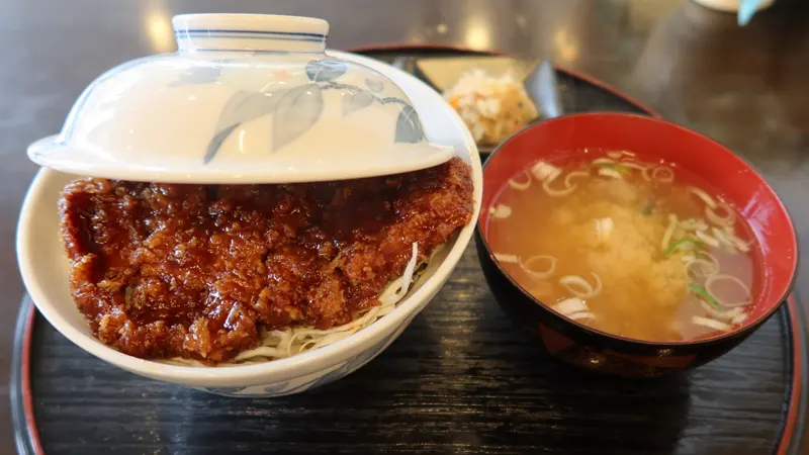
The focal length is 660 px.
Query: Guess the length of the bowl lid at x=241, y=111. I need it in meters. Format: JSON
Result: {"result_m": 0.120}
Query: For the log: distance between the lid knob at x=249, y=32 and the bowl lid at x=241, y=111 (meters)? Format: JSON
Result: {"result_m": 0.028}
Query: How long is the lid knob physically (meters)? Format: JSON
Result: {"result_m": 0.049}
